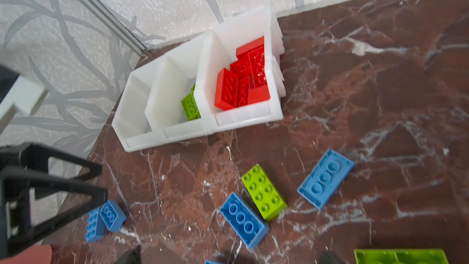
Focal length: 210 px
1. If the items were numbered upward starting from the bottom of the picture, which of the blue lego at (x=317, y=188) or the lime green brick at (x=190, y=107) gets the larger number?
the lime green brick
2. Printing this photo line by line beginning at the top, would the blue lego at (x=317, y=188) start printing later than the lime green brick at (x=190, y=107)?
yes
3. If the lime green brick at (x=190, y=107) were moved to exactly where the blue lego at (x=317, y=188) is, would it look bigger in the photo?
yes
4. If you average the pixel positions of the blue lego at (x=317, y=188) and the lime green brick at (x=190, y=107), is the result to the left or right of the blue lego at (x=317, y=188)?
left
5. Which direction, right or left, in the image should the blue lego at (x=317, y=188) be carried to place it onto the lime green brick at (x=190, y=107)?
left
